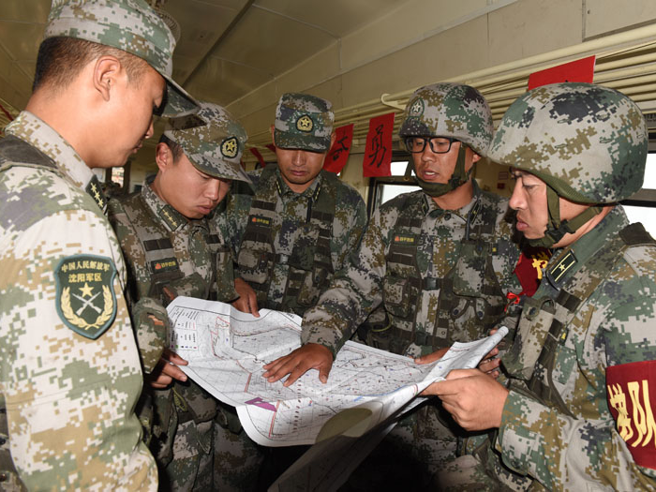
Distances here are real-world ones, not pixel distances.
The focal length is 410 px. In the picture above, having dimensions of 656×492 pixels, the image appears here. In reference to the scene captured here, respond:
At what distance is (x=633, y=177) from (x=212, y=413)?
1.64m

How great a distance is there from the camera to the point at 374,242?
1.96 m

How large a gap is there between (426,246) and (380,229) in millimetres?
240

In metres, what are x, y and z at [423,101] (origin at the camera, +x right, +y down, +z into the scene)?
(0.44, -0.67, 1.89)

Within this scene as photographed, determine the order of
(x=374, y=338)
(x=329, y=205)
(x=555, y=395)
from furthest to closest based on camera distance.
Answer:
(x=329, y=205)
(x=374, y=338)
(x=555, y=395)

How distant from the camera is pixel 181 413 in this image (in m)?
1.61

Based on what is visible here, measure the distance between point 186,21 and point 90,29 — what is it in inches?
137

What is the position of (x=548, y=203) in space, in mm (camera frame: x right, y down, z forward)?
(618, -118, 1127)

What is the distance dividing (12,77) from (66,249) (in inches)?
255

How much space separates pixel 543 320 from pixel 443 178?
88 cm

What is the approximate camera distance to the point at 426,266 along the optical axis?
72.8 inches

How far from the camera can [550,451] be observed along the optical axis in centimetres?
98

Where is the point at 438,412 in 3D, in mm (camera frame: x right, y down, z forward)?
(453, 684, 1672)

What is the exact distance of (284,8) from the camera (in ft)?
11.2

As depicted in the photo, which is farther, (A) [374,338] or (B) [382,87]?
(B) [382,87]

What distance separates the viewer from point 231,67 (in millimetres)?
5257

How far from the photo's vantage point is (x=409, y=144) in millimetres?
1988

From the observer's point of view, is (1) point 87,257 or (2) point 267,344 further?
(2) point 267,344

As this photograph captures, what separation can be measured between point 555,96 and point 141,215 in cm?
147

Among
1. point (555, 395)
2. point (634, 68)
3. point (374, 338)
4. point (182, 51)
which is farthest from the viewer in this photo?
point (182, 51)

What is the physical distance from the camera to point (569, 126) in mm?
1075

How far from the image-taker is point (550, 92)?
1.15 meters

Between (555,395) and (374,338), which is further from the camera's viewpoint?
(374,338)
